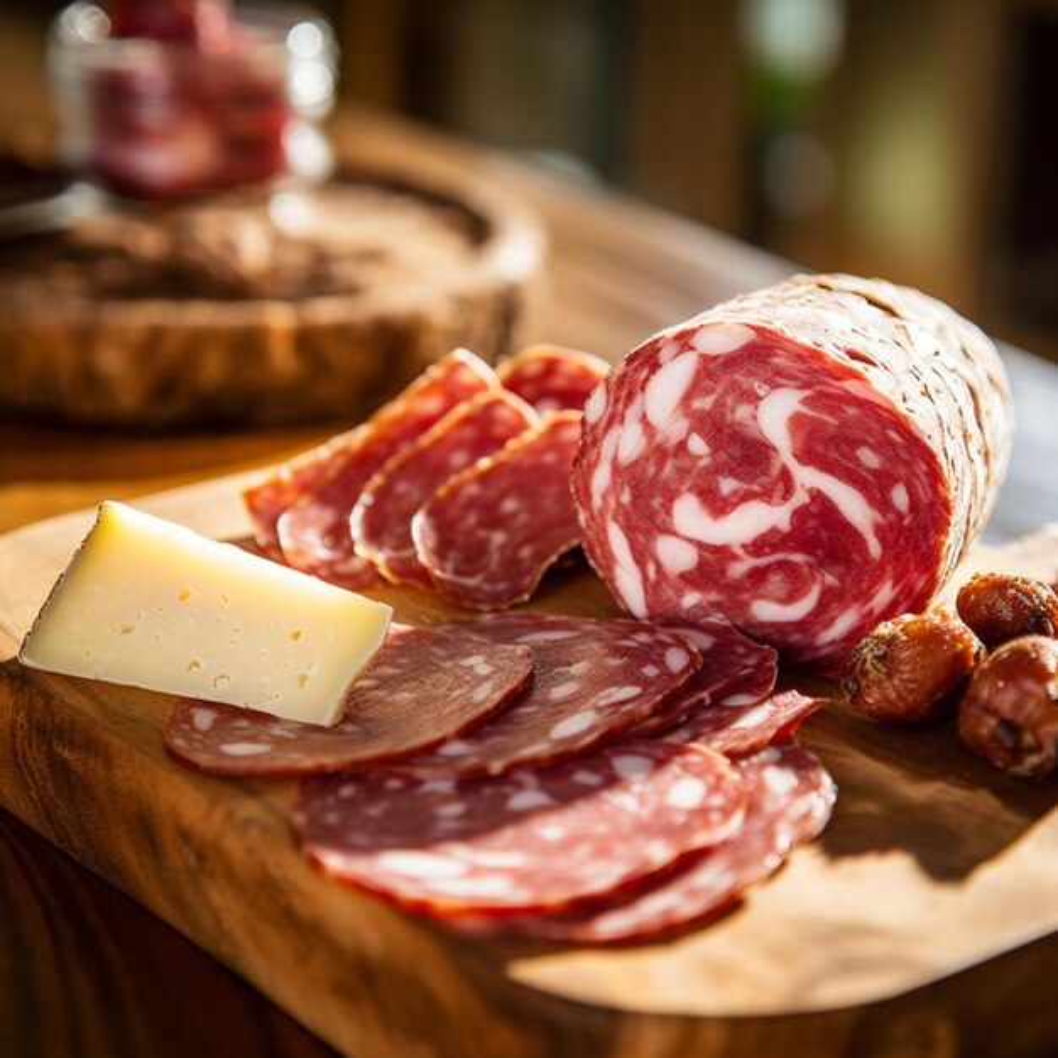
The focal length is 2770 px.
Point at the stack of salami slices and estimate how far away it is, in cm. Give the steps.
Position in the image: (541, 773)
Endpoints: (166, 742), (830, 783)
Apparent size = sqrt((830 - 166)^2 + (783 - 742)^2) = 665 px
Real size: about 12.5 cm
Depth = focal length * real size / apparent size = 2770 * 12.5 / 665 = 52.1 cm
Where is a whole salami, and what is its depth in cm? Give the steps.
Position in the image: (796, 462)
Endpoints: (583, 536), (1006, 387)
Apparent size = sqrt((1006 - 583)^2 + (536 - 387)^2) = 448 px
Real size: about 9.3 cm
Depth = focal length * real size / apparent size = 2770 * 9.3 / 448 = 57.5 cm
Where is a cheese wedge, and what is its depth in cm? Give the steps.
Position in the image: (201, 621)
Endpoints: (53, 590), (370, 654)
Apparent size = sqrt((370 - 53)^2 + (654 - 590)^2) = 323 px
Real size: about 6.6 cm
Depth = focal length * real size / apparent size = 2770 * 6.6 / 323 = 56.6 cm
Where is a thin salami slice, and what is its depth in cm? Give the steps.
Position in the image: (521, 827)
Endpoints: (305, 847), (744, 807)
Apparent size = sqrt((744 - 305)^2 + (847 - 807)^2) = 441 px
Real size: about 8.0 cm
Depth = focal length * real size / apparent size = 2770 * 8.0 / 441 = 50.2 cm
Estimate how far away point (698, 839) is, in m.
0.49
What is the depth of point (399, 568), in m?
0.63
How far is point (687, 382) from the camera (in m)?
0.57
